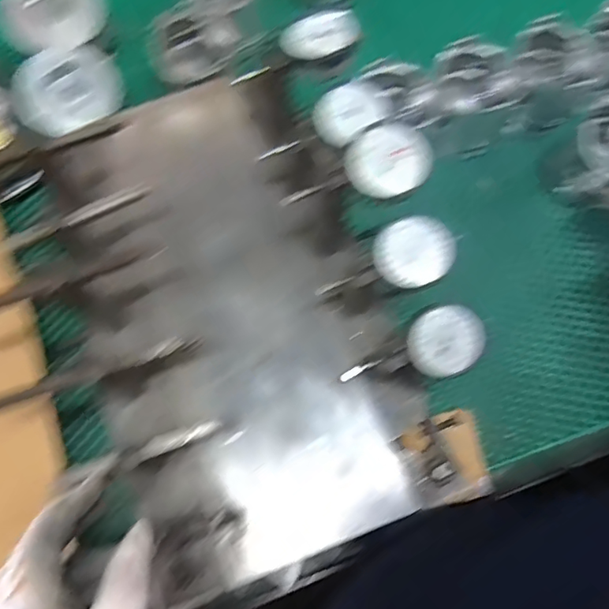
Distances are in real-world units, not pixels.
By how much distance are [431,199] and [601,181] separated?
0.171 m

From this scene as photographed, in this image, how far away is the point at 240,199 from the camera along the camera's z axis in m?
0.468

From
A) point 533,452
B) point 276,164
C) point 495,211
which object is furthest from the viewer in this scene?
point 495,211

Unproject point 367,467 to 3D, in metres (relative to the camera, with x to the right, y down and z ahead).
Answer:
(0.048, 0.126, 0.405)

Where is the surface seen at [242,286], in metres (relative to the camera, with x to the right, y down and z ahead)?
(-0.054, -0.015, 0.459)

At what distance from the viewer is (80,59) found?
1.869 feet

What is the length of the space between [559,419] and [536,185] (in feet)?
0.932

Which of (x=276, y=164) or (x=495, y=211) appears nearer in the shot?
(x=276, y=164)

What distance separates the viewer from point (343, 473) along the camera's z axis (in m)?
0.409

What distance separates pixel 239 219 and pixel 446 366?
218 mm

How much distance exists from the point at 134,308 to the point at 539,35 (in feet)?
1.835

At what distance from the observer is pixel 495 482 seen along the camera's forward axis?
0.512 metres

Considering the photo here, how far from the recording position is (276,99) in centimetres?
47.2

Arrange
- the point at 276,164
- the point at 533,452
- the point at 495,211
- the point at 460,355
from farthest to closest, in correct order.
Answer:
the point at 495,211 → the point at 533,452 → the point at 276,164 → the point at 460,355

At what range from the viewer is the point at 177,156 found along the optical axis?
0.474 metres

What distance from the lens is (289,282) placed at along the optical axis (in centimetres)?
45.1

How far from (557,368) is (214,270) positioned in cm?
38.4

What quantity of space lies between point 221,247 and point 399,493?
253 mm

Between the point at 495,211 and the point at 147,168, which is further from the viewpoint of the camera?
the point at 495,211

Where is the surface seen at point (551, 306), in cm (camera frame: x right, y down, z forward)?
(27.9, 0.3, 60.3)

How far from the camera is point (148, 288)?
45.9cm

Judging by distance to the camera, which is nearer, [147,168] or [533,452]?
[147,168]

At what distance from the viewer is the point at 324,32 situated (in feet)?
1.397
